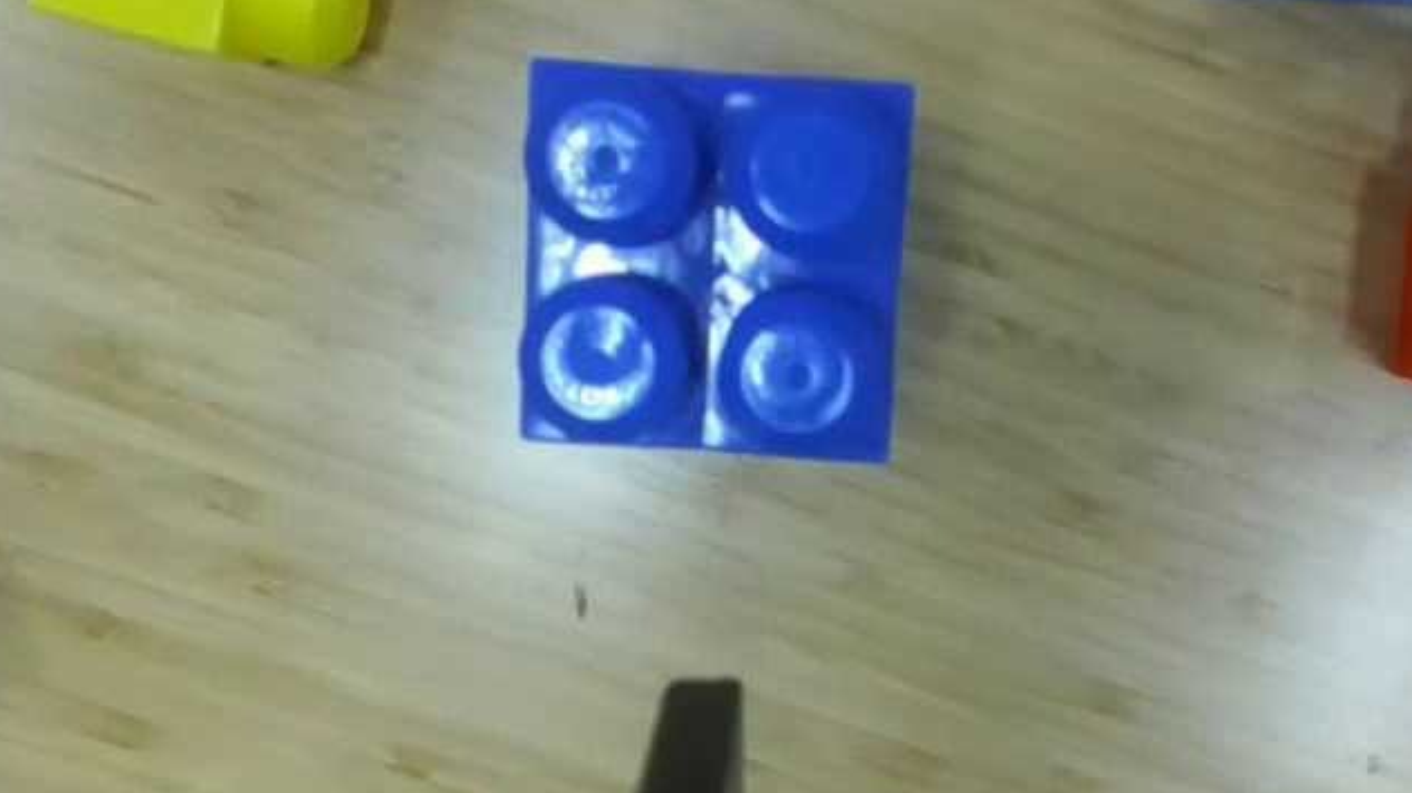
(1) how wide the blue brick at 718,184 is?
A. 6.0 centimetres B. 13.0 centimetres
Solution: A. 6.0 centimetres
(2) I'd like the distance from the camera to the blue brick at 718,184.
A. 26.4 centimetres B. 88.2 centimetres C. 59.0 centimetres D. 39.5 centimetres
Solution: A. 26.4 centimetres
